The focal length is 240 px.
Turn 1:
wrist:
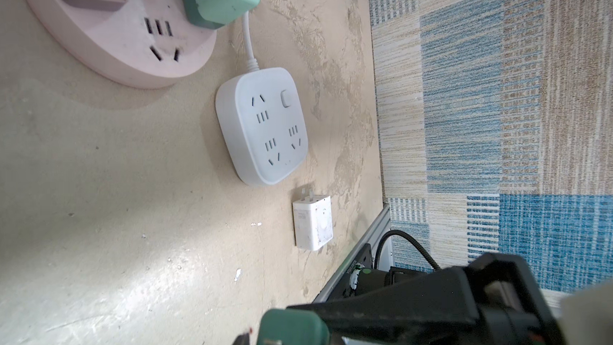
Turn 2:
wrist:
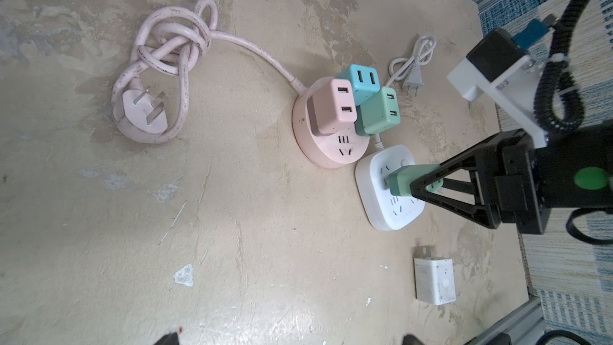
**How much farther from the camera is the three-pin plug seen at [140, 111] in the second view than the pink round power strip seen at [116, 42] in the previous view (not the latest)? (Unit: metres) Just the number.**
0.055

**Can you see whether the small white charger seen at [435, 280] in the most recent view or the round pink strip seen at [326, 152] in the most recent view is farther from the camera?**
small white charger

